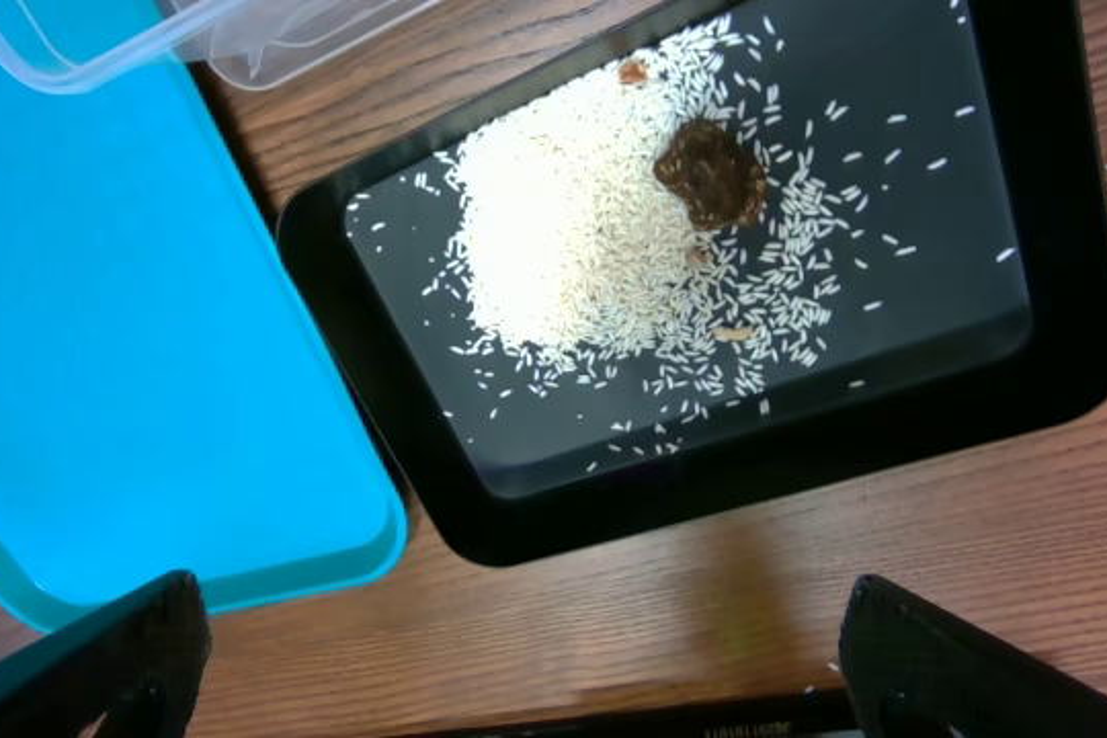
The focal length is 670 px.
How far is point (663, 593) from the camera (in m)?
0.34
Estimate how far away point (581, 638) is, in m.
0.37
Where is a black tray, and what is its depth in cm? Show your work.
Pixel: (999, 372)
Opposite edges: (332, 349), (1097, 154)
Apparent size = √((1097 − 332)² + (349 − 154)²) = 789 px
Actual size ≈ 28.5 cm
Distance from the camera = focal length × actual size / apparent size = 670 × 28.5 / 789 = 24.2 cm
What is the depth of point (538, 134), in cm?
25.9
